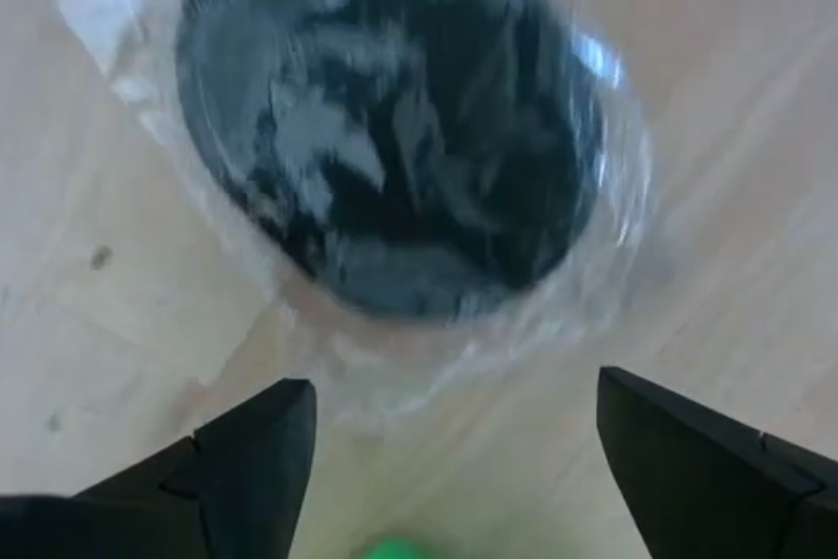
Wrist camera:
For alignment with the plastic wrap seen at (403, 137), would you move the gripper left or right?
Left
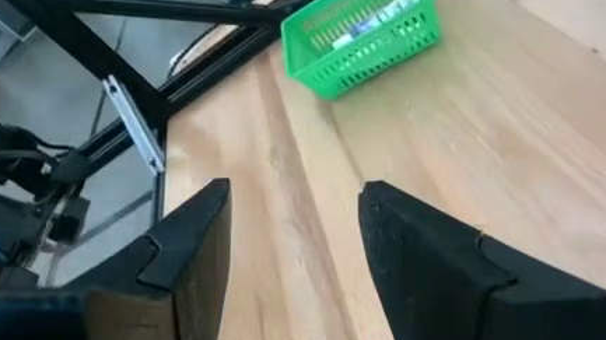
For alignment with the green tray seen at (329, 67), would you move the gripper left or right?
Right
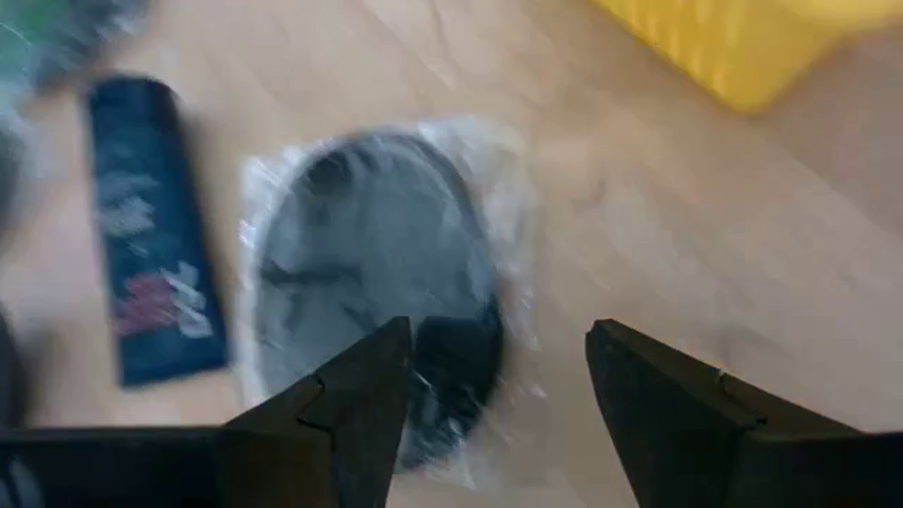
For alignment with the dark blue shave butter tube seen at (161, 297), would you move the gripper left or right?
Left
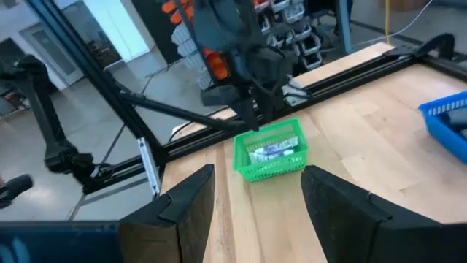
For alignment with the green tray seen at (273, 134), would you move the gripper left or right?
Right
